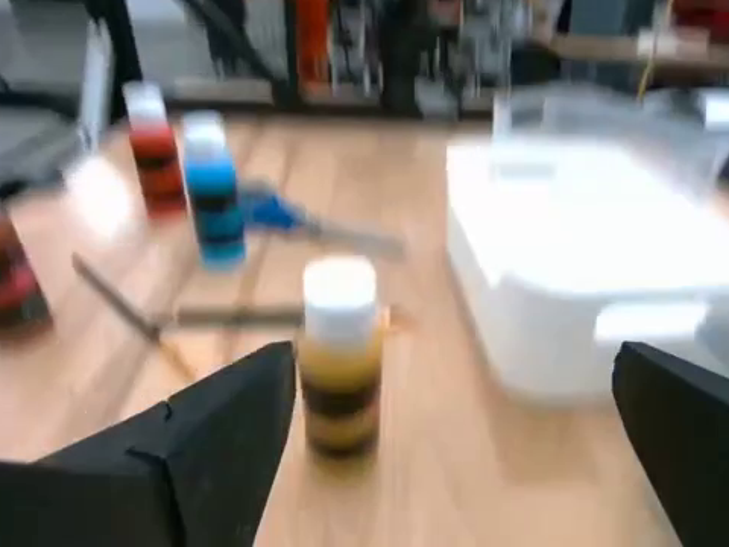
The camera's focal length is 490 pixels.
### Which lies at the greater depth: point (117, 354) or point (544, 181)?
point (544, 181)

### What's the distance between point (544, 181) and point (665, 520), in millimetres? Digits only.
257

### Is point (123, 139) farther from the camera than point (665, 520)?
yep

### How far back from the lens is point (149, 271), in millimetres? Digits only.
368

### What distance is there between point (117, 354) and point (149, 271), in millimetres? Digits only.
90

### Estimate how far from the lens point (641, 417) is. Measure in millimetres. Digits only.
89

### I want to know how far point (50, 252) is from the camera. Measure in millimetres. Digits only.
389

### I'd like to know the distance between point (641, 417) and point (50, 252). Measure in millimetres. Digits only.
419

